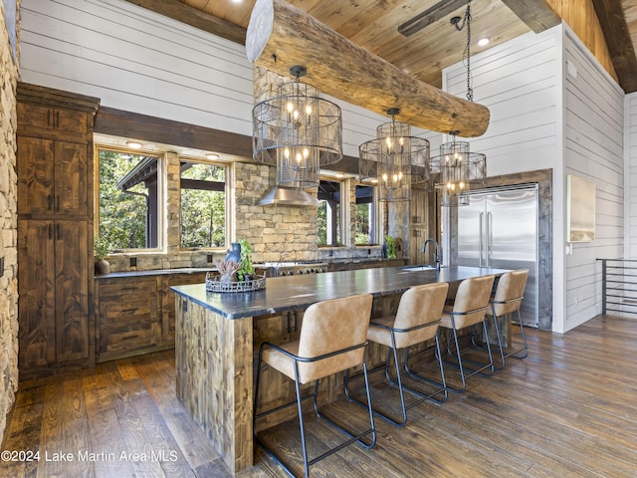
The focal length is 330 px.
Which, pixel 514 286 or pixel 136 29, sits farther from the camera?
pixel 136 29

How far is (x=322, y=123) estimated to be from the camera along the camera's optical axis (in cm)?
275

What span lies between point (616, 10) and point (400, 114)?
4910mm

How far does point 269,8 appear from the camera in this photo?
209 centimetres

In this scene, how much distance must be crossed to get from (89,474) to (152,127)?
139 inches

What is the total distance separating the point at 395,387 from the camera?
288 centimetres

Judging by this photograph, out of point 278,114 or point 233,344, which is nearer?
point 233,344

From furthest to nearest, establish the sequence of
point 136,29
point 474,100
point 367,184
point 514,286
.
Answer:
point 367,184, point 474,100, point 136,29, point 514,286

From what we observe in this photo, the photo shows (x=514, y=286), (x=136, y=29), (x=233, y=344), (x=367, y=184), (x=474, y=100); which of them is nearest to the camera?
(x=233, y=344)

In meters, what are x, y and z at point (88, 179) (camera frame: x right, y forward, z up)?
(-2.32, 3.36, 0.60)

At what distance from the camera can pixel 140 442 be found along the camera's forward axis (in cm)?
211

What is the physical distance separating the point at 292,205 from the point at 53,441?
405cm

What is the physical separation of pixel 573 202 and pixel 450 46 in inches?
117

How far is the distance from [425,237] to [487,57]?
11.9 ft

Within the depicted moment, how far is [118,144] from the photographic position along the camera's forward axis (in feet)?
13.7

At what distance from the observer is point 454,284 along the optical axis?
3670 millimetres

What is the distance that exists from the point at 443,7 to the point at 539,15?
1211mm

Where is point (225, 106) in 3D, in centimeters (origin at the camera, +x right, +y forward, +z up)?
(-133, 480, 190)

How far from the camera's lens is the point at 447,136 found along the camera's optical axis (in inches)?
242

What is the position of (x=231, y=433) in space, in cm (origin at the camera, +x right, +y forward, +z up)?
(-49, 188, -110)

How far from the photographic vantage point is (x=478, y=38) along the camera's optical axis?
16.4ft

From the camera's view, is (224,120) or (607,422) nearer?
(607,422)

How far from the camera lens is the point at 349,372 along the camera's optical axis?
9.12ft
